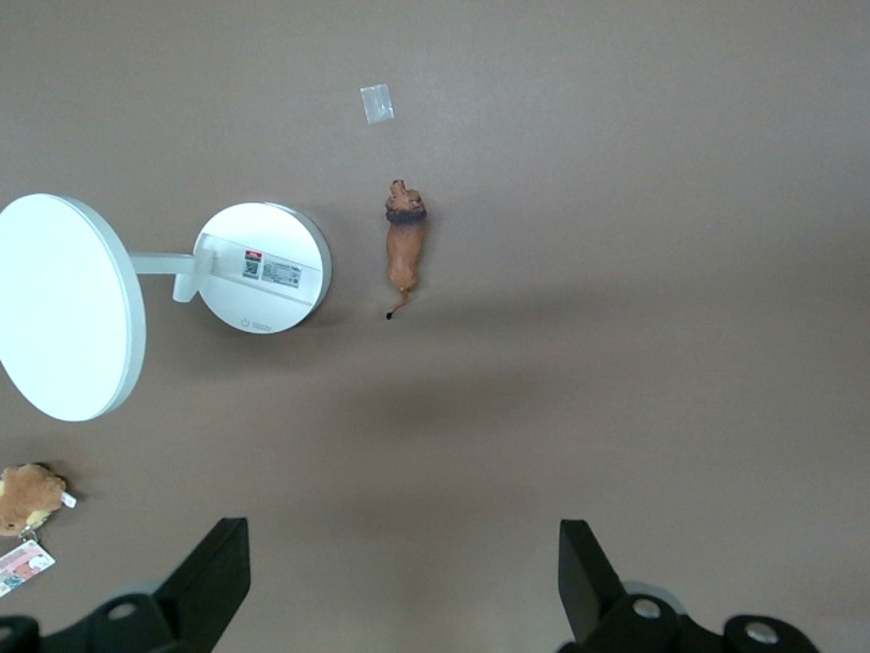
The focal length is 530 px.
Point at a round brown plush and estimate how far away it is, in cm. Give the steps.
Pixel: (27, 497)
Edge pixels: (33, 464), (33, 525)
Apparent size = 525 − 464 = 61 px
True size ≈ 6.3 cm
Depth = focal length × true size / apparent size = 530 × 6.3 / 61 = 54.7 cm
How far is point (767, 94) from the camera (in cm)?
46.4
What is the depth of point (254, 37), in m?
0.454
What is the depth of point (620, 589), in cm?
11.7
